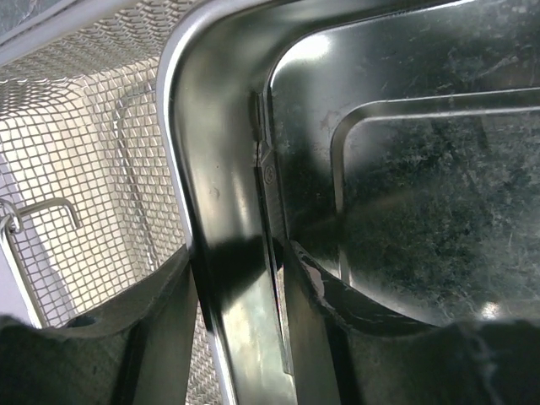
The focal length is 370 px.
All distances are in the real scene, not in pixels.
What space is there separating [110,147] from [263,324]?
14.2cm

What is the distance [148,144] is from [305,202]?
0.333 ft

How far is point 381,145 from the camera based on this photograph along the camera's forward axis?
0.374ft

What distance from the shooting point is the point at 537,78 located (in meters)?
0.093

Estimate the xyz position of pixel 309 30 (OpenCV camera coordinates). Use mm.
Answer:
(12, -51, 110)

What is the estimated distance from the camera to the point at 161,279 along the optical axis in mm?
98

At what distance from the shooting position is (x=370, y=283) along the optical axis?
0.130 m

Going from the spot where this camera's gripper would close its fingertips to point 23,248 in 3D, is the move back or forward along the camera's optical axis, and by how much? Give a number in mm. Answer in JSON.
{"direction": "forward", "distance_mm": 30}

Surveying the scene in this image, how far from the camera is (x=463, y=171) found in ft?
0.352

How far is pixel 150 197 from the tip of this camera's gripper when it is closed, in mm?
81

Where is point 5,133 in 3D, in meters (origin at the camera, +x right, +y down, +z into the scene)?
(-0.133, -0.035, 0.173)

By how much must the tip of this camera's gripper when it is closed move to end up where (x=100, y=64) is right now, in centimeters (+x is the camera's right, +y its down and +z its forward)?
(-6.9, -8.5, 2.0)

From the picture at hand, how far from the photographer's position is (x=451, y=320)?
12.2 cm

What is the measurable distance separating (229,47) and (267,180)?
45mm

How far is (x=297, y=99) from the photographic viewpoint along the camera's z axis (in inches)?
4.71

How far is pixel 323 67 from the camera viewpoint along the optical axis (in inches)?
4.44

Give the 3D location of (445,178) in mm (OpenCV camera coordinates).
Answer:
(51, -7, 110)

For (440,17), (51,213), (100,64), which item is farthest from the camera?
(51,213)

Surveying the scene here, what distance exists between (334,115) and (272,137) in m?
0.022

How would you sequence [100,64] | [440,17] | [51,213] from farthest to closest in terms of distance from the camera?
[51,213], [100,64], [440,17]

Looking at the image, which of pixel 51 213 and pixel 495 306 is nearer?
pixel 495 306

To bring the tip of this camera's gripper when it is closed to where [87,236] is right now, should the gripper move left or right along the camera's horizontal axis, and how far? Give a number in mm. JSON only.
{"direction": "left", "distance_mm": 97}

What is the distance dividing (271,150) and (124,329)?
0.079 metres

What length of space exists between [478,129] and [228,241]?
7.8cm

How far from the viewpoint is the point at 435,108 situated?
104mm

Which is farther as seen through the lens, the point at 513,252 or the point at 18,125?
the point at 18,125

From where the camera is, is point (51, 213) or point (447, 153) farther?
point (51, 213)
